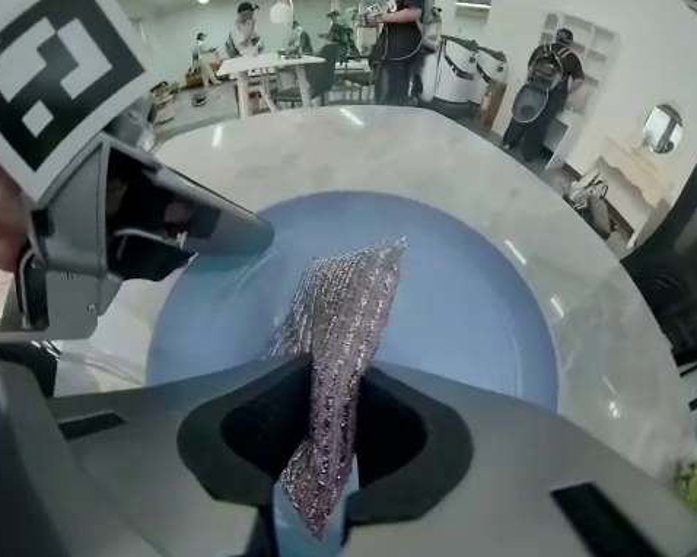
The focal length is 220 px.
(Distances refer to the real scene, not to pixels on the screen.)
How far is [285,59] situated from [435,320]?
1.547 m

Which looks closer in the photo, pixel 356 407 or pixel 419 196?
pixel 356 407

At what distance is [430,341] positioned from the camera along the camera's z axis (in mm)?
155

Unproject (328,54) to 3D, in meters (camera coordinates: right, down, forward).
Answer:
(-0.115, -1.637, 1.147)

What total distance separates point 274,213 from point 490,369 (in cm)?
20.0

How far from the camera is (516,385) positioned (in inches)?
4.84

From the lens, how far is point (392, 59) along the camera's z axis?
1.201m

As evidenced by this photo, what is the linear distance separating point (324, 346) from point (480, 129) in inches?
141.93

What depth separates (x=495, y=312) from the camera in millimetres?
156

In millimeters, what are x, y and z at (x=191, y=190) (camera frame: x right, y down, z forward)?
(-77, -42, 88)

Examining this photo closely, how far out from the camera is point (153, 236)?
0.280 ft

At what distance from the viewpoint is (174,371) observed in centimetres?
10.8

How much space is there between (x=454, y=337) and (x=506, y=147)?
10.453 ft

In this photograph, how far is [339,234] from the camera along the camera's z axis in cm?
18.9

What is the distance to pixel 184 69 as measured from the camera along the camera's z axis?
3.126 metres

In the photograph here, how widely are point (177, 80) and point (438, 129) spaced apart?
6.898 metres

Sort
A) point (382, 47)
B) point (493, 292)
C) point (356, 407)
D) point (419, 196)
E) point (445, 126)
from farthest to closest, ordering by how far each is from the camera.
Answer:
point (382, 47) → point (445, 126) → point (419, 196) → point (493, 292) → point (356, 407)

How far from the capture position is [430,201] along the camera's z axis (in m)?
0.243

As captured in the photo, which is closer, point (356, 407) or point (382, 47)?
point (356, 407)

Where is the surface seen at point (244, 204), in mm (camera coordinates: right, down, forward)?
(-114, -79, 216)

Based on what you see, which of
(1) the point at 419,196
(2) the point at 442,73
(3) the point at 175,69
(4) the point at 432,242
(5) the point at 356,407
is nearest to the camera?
(5) the point at 356,407

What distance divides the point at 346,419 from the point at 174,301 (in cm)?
12.6
